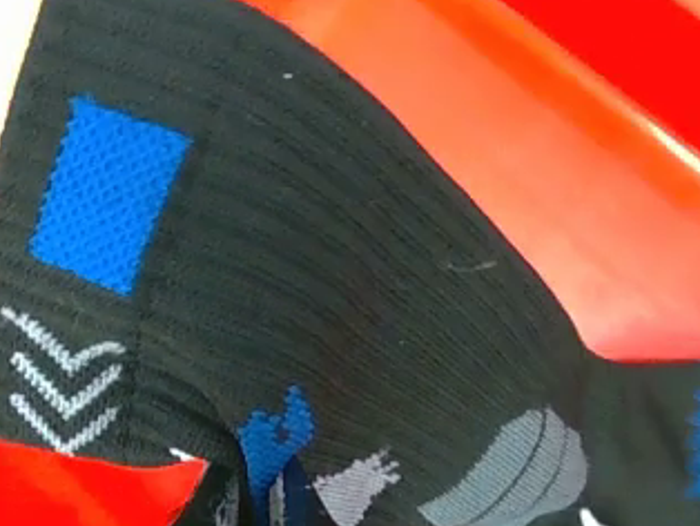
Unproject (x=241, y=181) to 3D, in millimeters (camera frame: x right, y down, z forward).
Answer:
(-15, -11, 122)

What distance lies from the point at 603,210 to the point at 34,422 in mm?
248

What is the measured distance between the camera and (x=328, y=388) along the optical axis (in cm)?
13.4

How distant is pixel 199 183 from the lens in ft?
0.39

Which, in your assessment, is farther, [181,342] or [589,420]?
[589,420]

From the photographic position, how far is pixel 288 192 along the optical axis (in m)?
0.12

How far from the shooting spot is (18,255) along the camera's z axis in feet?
0.39

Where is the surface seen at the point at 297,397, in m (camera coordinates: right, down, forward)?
(-0.008, 0.020, 0.130)

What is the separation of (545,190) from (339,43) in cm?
9.6

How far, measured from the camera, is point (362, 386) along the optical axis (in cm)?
14.1

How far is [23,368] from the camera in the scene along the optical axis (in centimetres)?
12.5

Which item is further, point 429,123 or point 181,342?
point 429,123

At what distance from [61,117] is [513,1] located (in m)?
0.25

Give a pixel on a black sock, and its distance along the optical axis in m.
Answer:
[319,315], 0.131 m

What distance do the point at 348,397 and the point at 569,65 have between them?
0.764 feet

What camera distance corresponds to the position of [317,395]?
0.13m

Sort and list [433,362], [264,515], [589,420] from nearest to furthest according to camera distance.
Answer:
1. [264,515]
2. [433,362]
3. [589,420]

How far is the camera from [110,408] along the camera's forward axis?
126 millimetres
